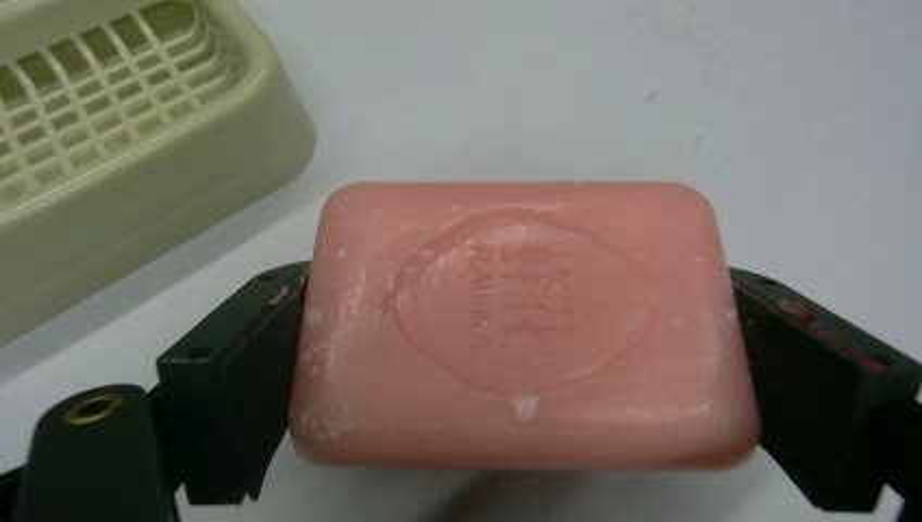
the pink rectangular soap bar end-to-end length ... 6.9 centimetres
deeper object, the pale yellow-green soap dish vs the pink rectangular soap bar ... The pale yellow-green soap dish
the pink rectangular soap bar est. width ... 4.5 centimetres
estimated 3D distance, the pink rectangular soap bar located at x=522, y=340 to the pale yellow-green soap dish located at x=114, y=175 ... 10.9 centimetres
